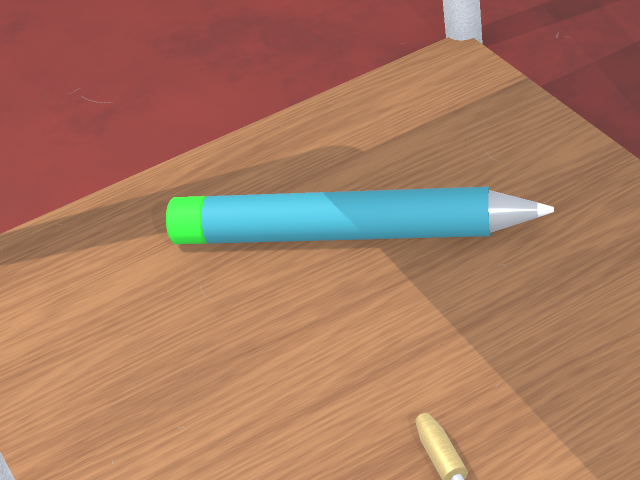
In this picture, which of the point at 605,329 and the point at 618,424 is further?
the point at 605,329

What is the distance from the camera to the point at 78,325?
42.2 centimetres

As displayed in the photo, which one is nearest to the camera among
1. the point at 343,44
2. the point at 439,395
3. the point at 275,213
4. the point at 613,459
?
the point at 613,459

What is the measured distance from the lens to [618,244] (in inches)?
16.21

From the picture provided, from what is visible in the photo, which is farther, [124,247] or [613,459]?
[124,247]

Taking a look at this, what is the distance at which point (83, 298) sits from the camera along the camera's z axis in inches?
17.01

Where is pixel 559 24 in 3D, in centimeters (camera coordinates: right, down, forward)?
(10.9, -9.8, 53.2)

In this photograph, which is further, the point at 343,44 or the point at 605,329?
the point at 343,44

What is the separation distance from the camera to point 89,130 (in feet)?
1.722

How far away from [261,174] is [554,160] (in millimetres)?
116

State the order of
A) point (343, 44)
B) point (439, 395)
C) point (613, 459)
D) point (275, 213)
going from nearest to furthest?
1. point (613, 459)
2. point (439, 395)
3. point (275, 213)
4. point (343, 44)

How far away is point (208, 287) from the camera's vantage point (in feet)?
1.399

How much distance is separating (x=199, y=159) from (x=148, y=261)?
0.061 m

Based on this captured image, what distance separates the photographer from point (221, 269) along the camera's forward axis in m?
0.433

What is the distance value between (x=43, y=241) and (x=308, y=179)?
10.7 centimetres

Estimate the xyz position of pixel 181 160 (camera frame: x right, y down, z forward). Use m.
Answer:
(-0.057, -0.033, 0.486)

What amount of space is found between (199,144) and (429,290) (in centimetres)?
14.4

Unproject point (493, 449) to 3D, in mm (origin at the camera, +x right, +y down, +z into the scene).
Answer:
(52, 63, 354)

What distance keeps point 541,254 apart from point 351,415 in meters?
0.094

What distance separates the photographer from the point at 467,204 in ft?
1.358

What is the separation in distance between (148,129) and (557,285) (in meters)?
0.206

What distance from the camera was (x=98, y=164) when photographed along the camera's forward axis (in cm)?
50.5

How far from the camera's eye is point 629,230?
1.365 ft
